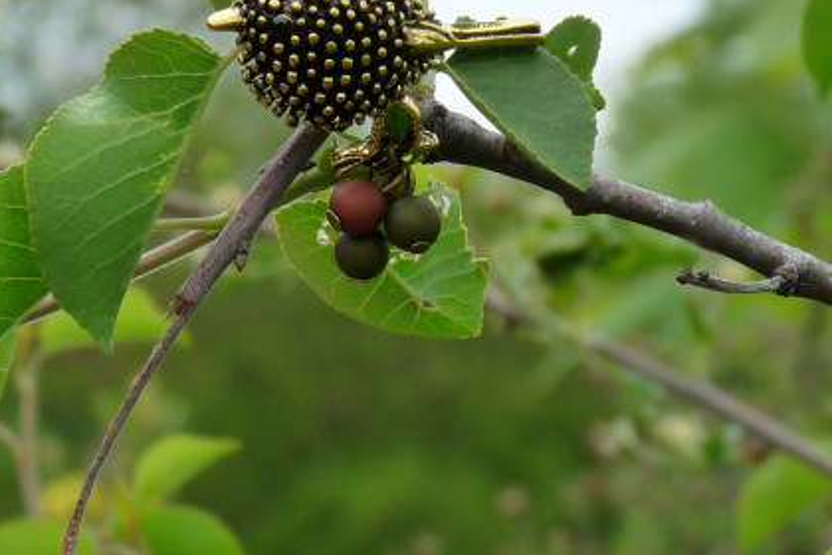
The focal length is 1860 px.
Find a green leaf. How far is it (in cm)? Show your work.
Pixel: (113, 169)
Edges: (62, 304), (169, 30)
Apparent size = sqrt((169 - 62)**2 + (304 - 30)**2) = 294 px
Actual size ~ 3.6 cm
Distance = focal length * actual size / apparent size = 1860 * 3.6 / 294 = 22.8 cm
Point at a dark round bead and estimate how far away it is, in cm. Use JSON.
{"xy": [413, 222], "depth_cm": 25.7}
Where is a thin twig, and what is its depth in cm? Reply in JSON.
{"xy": [183, 314], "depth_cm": 22.7}
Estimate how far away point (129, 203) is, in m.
0.225
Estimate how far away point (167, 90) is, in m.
0.237
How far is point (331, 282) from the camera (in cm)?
28.2
